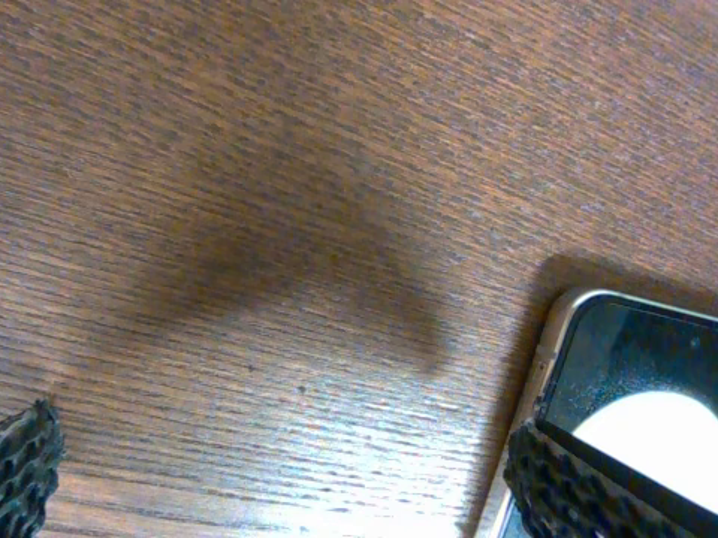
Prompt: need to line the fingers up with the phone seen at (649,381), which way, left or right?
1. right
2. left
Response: 1

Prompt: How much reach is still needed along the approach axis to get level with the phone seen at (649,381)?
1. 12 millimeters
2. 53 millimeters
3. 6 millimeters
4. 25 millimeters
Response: 4

